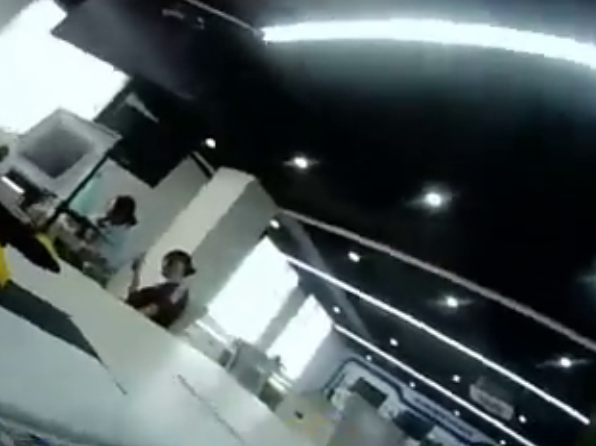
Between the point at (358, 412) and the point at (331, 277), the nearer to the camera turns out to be the point at (358, 412).
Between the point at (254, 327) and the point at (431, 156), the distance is 3.66 m.
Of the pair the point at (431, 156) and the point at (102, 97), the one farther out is the point at (102, 97).
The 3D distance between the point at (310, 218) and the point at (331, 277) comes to 1.20 m.
